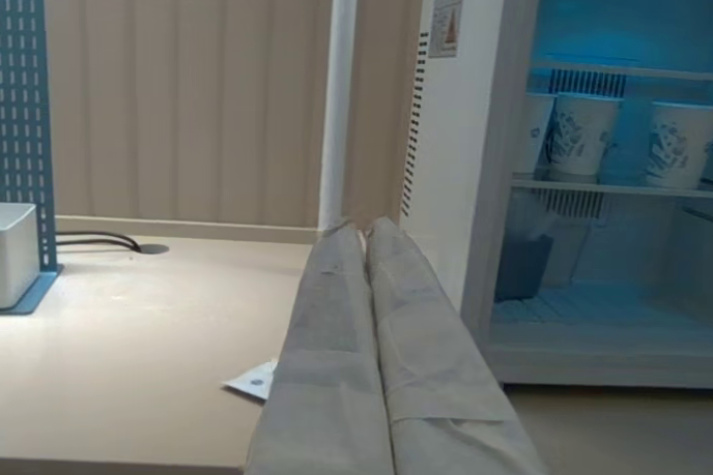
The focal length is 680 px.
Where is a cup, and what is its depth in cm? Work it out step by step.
Position in the image: (684, 122)
Edge pixels: (680, 188), (689, 103)
Size in pixels = √((689 − 680)² + (188 − 103)²) = 85 px
True size ≈ 8.9 cm
Depth = focal length × true size ÷ size in pixels = 680 × 8.9 ÷ 85 = 71.2 cm
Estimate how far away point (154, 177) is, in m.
1.169
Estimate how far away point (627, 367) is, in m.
0.688
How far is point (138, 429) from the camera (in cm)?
58.4
